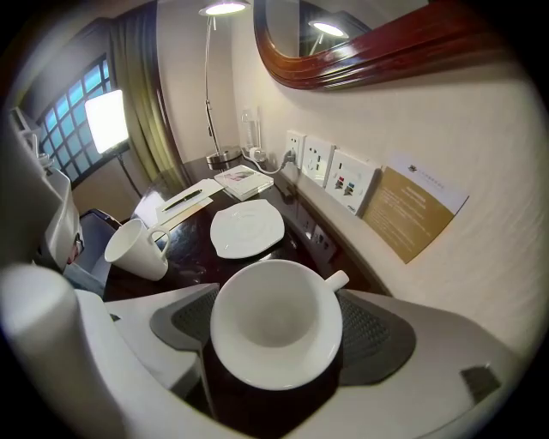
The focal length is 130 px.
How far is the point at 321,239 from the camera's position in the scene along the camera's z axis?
0.24 metres

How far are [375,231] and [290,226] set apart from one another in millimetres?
155

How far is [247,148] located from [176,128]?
2.664 ft

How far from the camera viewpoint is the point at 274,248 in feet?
0.74

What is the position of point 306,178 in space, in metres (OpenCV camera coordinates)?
(0.078, -0.112, 0.315)

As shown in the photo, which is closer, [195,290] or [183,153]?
[195,290]

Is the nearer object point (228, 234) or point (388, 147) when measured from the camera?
point (388, 147)

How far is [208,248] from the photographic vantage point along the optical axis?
22.6 centimetres

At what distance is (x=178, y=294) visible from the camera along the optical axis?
0.06 metres

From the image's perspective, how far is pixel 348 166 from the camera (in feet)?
0.60

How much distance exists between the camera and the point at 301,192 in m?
0.35

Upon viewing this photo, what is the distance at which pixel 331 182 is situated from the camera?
9.10 inches

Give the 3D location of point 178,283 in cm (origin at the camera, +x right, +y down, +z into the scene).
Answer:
(-16.4, 10.3, 17.6)

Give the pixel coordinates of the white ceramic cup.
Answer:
[275, 326]

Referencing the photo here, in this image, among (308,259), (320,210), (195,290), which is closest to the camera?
(195,290)

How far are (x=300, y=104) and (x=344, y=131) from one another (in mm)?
152

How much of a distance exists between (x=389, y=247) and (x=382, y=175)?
0.341 feet

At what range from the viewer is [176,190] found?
389mm
